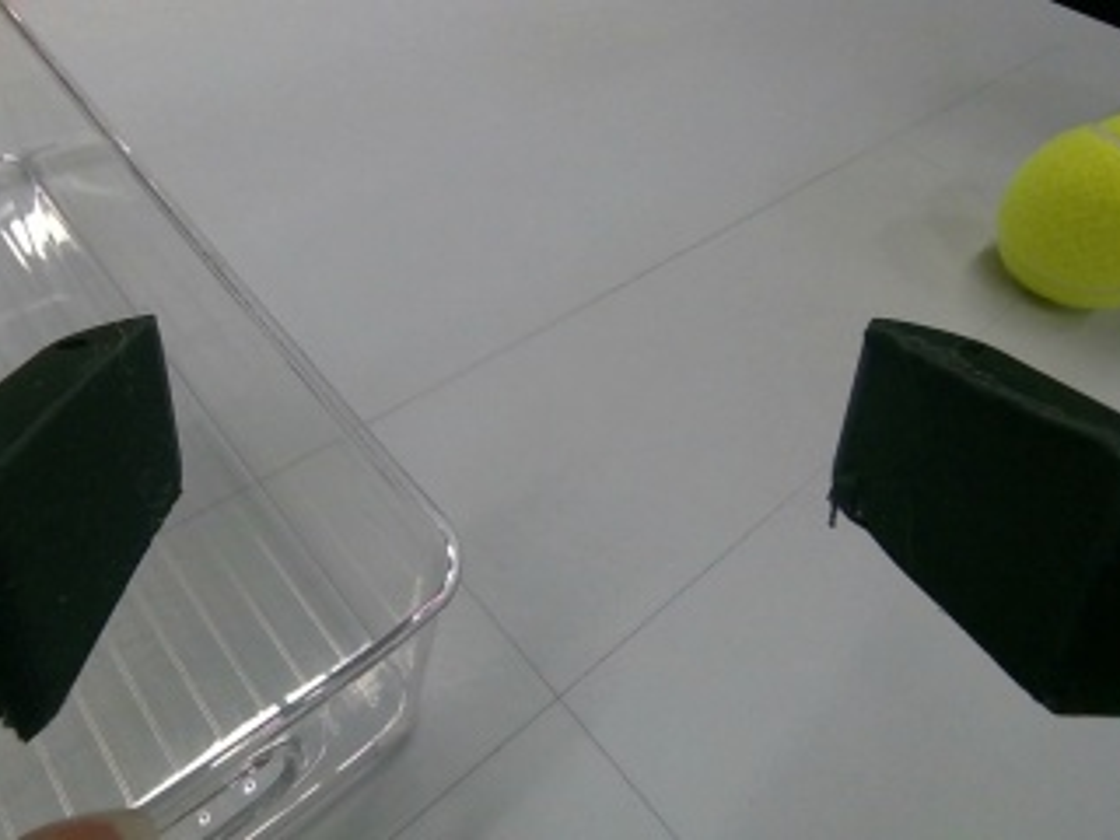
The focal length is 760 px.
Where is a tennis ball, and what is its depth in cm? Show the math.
Location: (1107, 208)
Opposite edges: (1097, 124), (1097, 309)
Size in the image = 309 - 124 = 185 px
Real size: about 6.4 cm
Distance from the camera = focal length * real size / size in the image = 760 * 6.4 / 185 = 26.3 cm
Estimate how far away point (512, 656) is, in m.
0.185
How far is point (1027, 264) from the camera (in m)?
0.278
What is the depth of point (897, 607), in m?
0.204
